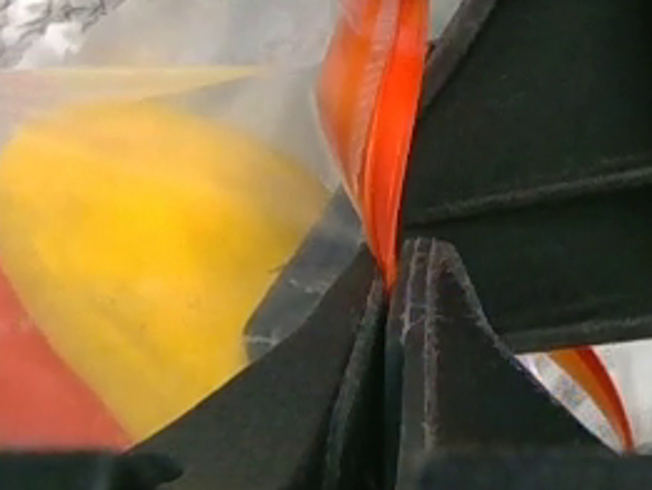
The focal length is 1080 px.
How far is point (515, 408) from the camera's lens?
3.49 inches

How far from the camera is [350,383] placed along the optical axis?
0.097 metres

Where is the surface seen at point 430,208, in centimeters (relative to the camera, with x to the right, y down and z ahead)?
(1.7, -0.6, 17.1)

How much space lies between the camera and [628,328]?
0.162 meters

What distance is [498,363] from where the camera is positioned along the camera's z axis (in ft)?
0.327

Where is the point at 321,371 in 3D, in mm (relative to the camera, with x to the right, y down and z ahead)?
(0, 11, 100)

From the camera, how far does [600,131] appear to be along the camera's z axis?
161mm

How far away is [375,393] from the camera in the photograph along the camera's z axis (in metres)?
0.104

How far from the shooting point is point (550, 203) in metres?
0.165

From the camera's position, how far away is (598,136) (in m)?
0.162

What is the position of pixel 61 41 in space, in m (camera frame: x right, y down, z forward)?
(-0.107, -0.084, 0.450)

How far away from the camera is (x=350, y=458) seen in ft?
0.260
